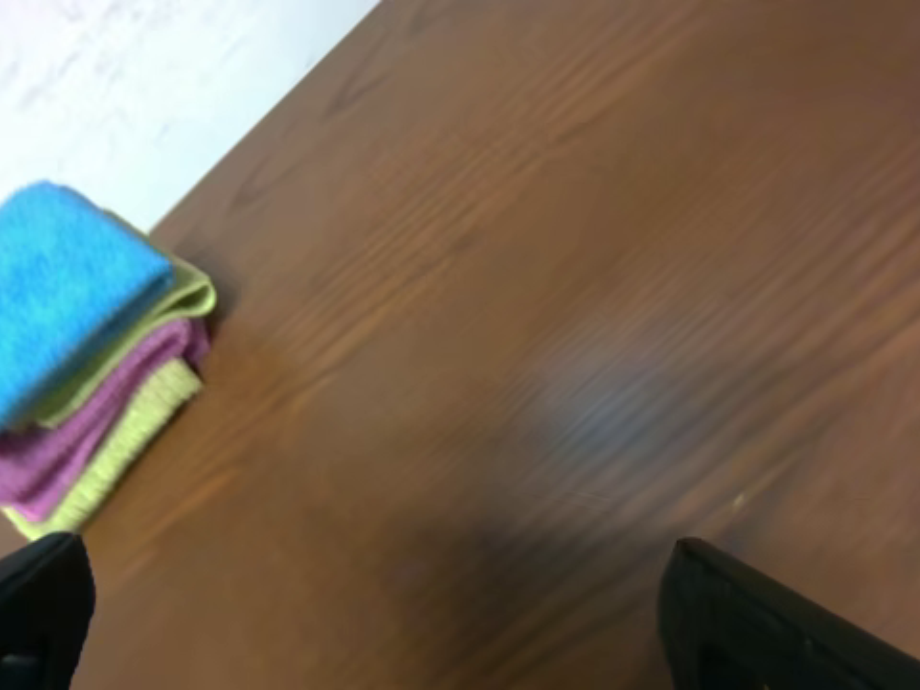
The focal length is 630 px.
- From this vantage point, how far off is the lime-green cloth at <144, 414>?
- It's roughly 381 millimetres from the lens.
- What's the horizontal offset of the purple cloth at <79, 451> from the tool tip in this view?
- Estimate: 171 millimetres to the left.
- The purple cloth at <79, 451>: how far in front of the fingers, along the direction the hand points?
- 232 millimetres ahead.
- Lateral offset direction of the lime-green cloth at <144, 414> relative to the TCP: left or right?
- Left, that's it.
